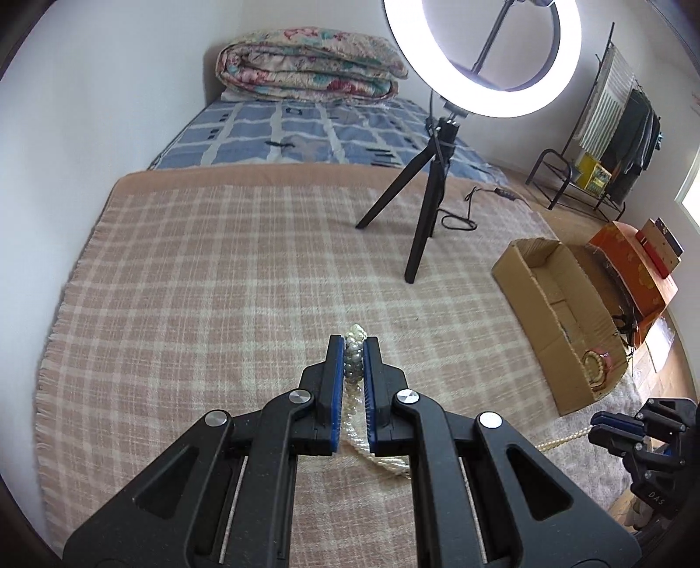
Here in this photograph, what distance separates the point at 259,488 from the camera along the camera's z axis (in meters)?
0.043

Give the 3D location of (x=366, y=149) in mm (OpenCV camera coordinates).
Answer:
(38, -323, 635)

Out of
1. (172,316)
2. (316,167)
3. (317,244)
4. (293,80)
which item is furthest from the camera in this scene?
(293,80)

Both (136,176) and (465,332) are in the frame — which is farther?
(136,176)

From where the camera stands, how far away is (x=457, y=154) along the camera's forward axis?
78.2 cm

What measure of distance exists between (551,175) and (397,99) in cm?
165.5

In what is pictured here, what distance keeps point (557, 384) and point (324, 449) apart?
0.340 meters

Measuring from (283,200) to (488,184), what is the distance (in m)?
0.528

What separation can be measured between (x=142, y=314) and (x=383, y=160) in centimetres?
57.9

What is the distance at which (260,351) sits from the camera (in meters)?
0.241

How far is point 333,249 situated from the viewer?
0.350m

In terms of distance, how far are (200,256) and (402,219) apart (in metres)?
0.306

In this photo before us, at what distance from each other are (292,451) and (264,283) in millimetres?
249

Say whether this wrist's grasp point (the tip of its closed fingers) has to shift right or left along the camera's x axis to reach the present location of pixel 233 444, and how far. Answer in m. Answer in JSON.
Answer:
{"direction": "left", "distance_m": 0.034}

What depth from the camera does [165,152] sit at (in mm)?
503

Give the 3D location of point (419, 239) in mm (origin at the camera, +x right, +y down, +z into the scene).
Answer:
(83, -44, 322)

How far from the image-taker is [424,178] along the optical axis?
53.7cm

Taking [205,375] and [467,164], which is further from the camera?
[467,164]

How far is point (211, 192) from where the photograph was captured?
37.9 centimetres

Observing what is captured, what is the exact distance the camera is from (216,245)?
0.314 meters

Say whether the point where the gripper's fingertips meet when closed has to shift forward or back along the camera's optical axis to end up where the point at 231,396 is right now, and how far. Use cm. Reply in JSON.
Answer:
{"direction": "forward", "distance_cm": 7.5}

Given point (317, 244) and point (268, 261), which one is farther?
point (317, 244)

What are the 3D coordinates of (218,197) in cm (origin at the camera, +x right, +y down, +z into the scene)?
(-20.9, -12.3, 37.4)

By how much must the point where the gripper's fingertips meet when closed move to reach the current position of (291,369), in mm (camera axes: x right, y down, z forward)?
(-55, 53, 106)

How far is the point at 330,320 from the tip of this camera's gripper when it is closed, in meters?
0.151

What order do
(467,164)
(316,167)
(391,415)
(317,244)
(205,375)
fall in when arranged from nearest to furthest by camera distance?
(391,415) < (205,375) < (317,244) < (316,167) < (467,164)

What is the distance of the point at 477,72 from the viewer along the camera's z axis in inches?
7.68
